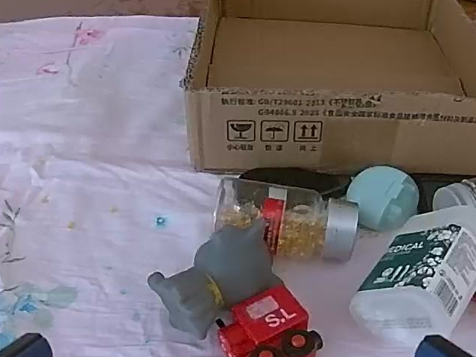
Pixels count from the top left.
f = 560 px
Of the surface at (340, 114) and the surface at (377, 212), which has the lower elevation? the surface at (377, 212)
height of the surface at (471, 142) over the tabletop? 4.1 cm
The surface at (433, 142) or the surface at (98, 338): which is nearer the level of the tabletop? the surface at (98, 338)
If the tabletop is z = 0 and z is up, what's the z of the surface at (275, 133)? 4.0 cm
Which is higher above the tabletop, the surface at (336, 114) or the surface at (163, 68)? the surface at (336, 114)
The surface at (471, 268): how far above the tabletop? 5.1 cm
